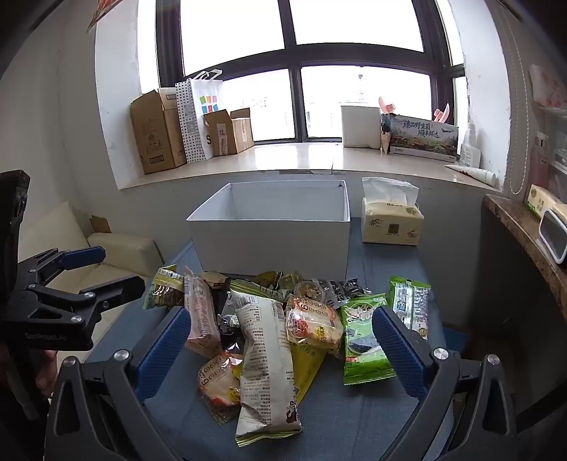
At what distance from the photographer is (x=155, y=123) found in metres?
0.741

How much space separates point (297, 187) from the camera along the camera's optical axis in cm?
50.2

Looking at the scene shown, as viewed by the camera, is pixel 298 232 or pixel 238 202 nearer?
pixel 298 232

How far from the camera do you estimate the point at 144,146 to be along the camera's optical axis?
0.823m

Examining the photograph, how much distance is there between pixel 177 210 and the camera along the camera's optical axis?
2.431 ft

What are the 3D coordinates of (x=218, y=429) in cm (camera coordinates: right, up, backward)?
(-7.2, -21.7, -18.3)

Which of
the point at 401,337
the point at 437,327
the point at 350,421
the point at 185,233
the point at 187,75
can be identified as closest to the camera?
the point at 401,337

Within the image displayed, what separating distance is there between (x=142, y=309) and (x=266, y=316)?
0.928ft

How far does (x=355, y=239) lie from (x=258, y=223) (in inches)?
9.74

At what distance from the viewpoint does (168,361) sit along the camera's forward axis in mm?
79

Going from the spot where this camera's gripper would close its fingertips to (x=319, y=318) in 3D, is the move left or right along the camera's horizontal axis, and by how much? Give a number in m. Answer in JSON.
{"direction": "right", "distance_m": 0.050}

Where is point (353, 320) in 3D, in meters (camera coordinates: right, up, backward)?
(0.104, -0.104, -0.280)

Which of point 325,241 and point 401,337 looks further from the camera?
point 325,241

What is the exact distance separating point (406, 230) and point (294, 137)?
0.835 m

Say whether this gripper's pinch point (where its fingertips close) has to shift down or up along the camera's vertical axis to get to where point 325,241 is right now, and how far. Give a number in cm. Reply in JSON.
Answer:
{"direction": "up", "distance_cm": 4.3}

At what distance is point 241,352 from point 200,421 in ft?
0.373

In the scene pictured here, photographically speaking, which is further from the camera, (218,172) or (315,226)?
(218,172)

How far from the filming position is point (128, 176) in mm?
824

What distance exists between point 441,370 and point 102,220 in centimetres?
141.5

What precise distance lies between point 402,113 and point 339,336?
1048 mm

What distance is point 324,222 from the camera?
0.317m

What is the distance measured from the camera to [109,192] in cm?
80.7

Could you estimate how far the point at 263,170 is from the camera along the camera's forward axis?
578 mm

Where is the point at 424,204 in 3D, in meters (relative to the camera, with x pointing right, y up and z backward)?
(0.394, 0.111, -0.489)

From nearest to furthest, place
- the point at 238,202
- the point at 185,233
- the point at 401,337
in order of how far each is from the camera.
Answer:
the point at 401,337, the point at 238,202, the point at 185,233

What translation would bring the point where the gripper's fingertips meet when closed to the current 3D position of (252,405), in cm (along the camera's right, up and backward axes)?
(-2.7, -11.9, -4.0)

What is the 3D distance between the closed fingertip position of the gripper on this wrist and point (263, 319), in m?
0.115
